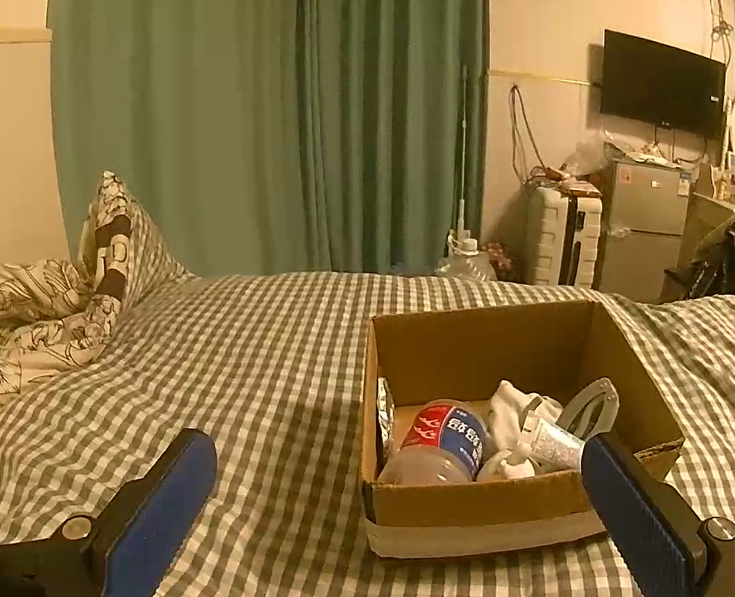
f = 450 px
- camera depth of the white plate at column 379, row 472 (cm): no white plate in view
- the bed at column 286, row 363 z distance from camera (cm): 51.3
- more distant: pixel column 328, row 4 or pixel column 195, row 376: pixel column 328, row 4
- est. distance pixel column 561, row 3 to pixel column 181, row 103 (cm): 182.5
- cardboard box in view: yes
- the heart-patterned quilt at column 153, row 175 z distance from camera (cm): no heart-patterned quilt in view
